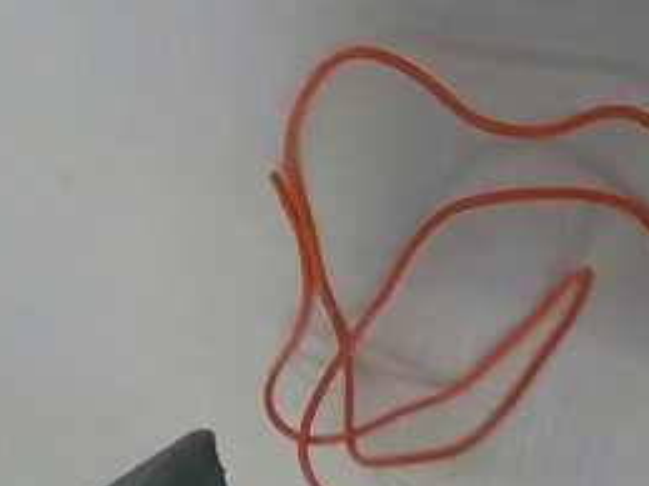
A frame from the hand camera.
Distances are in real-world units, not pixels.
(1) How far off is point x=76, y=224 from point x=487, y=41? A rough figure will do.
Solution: Roughly 10 centimeters.
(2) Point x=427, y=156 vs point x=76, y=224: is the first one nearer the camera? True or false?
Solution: True.
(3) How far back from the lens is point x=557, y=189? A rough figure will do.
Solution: Roughly 15 centimeters.
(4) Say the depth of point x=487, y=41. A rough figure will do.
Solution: Roughly 15 centimeters.
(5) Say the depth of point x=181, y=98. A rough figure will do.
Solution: Roughly 18 centimeters.
